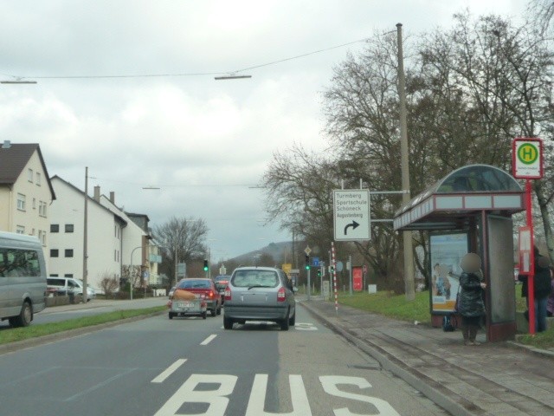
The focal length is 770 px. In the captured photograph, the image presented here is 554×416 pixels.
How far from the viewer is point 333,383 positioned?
1059 centimetres

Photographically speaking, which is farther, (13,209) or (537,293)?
(13,209)

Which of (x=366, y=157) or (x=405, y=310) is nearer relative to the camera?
(x=405, y=310)

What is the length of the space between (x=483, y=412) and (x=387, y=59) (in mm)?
34233

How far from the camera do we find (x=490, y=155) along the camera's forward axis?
102 feet

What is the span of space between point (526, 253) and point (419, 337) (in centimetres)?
400

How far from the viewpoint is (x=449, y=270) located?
739 inches

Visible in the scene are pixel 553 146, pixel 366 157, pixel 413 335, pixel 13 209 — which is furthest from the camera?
pixel 13 209

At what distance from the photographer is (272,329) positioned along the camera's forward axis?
22125 millimetres

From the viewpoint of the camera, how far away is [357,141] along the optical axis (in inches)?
1596

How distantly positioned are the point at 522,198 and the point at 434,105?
19.2m

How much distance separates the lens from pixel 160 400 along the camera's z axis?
8.93 metres

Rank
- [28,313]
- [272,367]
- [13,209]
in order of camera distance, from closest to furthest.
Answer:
1. [272,367]
2. [28,313]
3. [13,209]

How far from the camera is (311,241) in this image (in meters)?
63.3

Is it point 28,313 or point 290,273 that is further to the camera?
point 290,273

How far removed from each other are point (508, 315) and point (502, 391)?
20.2 feet

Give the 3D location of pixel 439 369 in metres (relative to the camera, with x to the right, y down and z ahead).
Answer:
(2.41, 2.40, 11.47)

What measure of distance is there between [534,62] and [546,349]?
705 inches

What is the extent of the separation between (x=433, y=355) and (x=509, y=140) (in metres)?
19.4

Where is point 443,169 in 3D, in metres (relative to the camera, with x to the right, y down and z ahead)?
(7.47, -1.73, 34.62)

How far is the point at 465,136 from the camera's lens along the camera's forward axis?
31250mm

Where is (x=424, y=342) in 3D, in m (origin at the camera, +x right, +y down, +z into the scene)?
(3.03, 2.76, 15.87)

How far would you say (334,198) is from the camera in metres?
27.1
